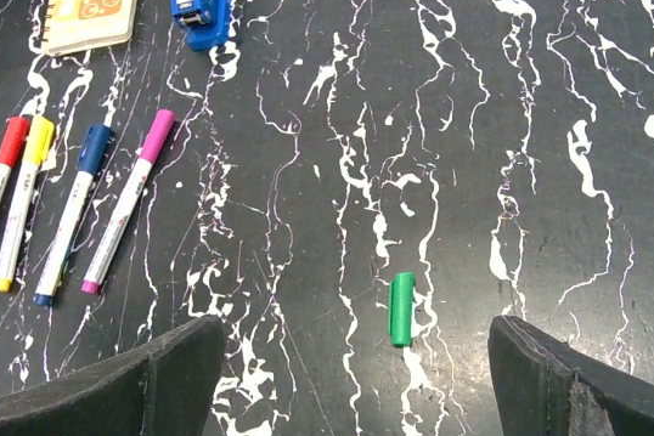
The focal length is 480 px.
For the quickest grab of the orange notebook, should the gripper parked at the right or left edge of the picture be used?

left

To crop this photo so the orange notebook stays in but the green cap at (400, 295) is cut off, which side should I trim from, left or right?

right

